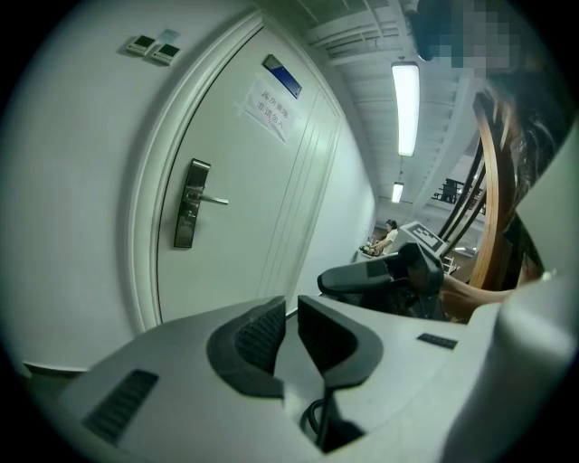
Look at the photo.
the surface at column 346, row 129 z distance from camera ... 114 centimetres
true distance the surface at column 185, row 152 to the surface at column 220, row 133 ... 15 centimetres
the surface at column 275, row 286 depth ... 96 centimetres
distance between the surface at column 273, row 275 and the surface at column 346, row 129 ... 152 centimetres
